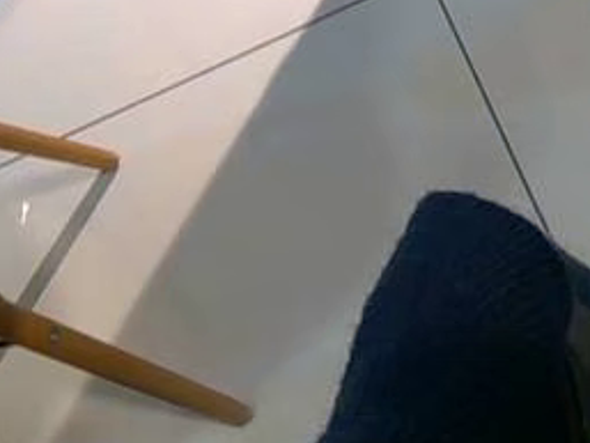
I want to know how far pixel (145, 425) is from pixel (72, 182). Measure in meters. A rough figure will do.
approx. 0.29 m
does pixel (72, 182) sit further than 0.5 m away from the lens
yes
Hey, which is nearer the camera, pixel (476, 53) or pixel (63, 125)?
pixel (476, 53)
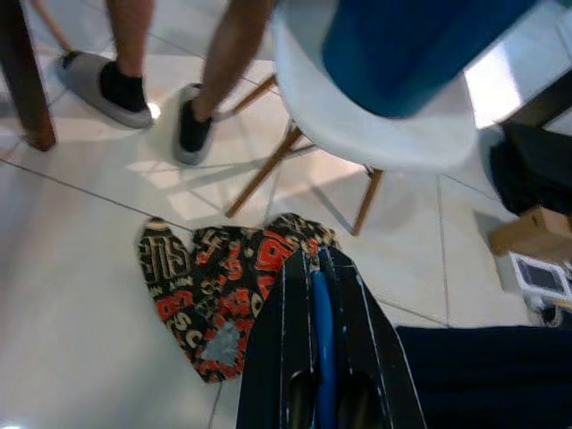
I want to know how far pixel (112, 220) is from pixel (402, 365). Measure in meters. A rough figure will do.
approx. 0.81 m
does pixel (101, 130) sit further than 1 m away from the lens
no
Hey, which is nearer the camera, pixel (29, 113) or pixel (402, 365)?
pixel (402, 365)
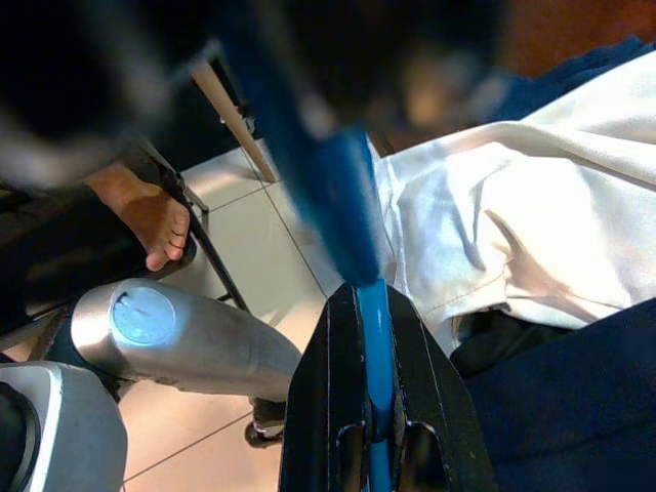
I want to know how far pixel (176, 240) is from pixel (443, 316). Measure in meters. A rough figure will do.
approx. 0.59 m
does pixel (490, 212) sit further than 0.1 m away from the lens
yes
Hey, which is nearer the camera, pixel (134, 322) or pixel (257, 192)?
pixel (134, 322)
